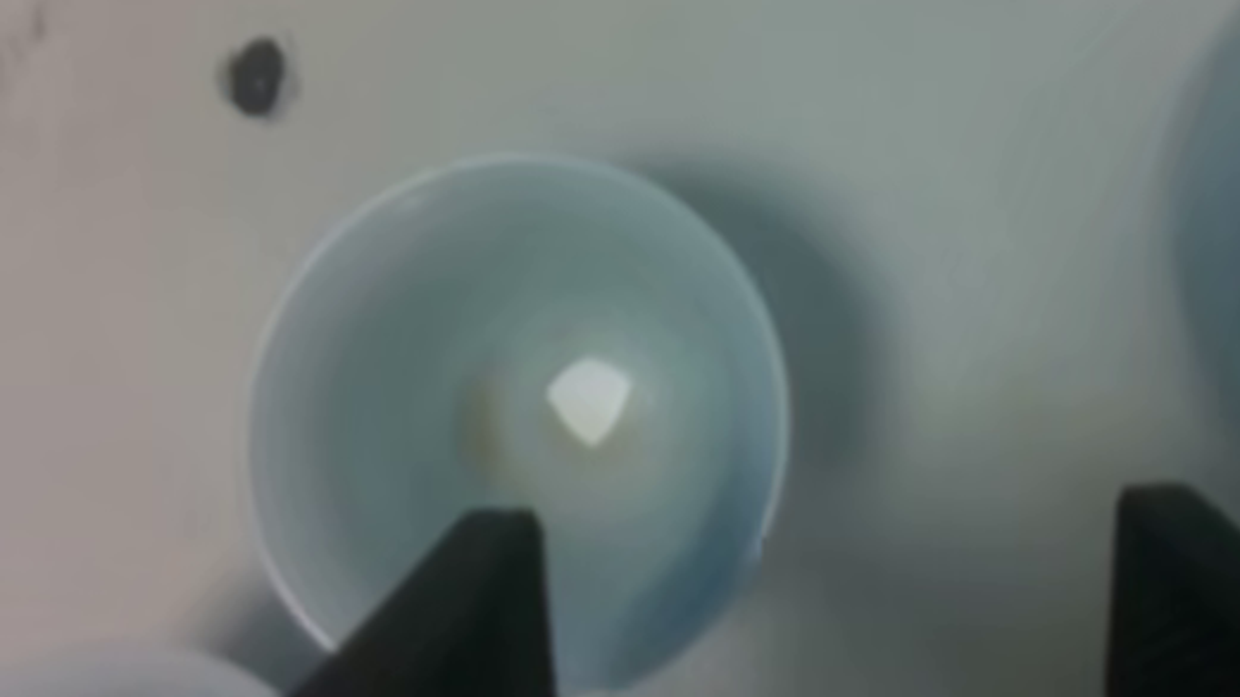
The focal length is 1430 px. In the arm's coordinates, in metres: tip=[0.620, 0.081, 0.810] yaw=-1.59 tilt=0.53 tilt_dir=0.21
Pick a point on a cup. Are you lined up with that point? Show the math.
Cup: at (515, 331)
Going straight down, the gripper lands at: (860, 508)
Offset right in the image ≈ -0.041 m
Offset up in the image ≈ 0.021 m
Image right, in the arm's axes = (cos(yaw), sin(yaw)) = (cos(-1.59), sin(-1.59)) = (-0.019, -1.000)
Image up, in the arm's axes = (-sin(yaw), cos(yaw)) = (1.000, -0.019)
Move = offset right · image right + offset up · image up = -0.041 · (-0.019, -1.000) + 0.021 · (1.000, -0.019) = (0.022, 0.041) m
Target = tip + move = (0.620, 0.081) + (0.022, 0.041) = (0.642, 0.122) m
Length of the move = √(0.022² + 0.041²) = 0.047 m
Lined up (within 0.02 m)? 0.047 ≥ 0.02, so no
